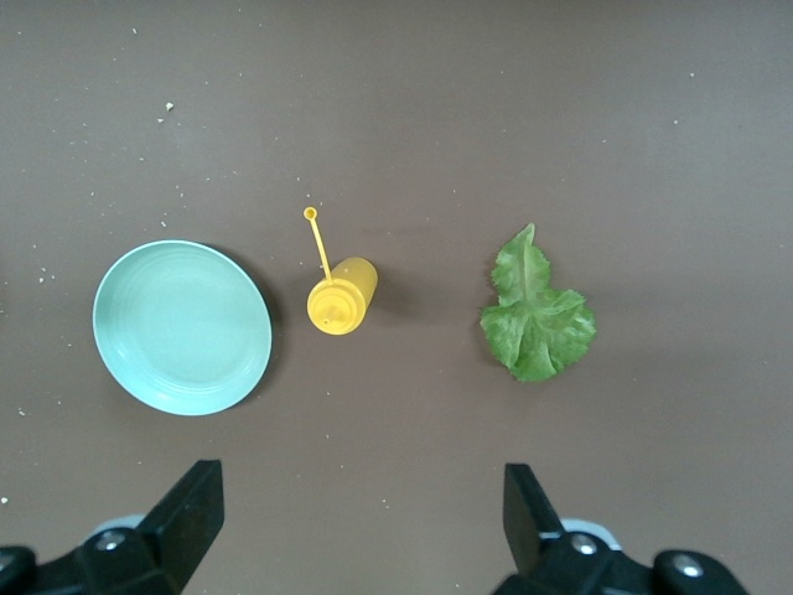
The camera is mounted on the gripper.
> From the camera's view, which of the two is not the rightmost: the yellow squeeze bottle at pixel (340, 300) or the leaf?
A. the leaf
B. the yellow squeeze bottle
B
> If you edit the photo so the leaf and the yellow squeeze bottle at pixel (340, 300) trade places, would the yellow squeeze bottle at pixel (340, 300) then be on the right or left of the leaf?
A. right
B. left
A
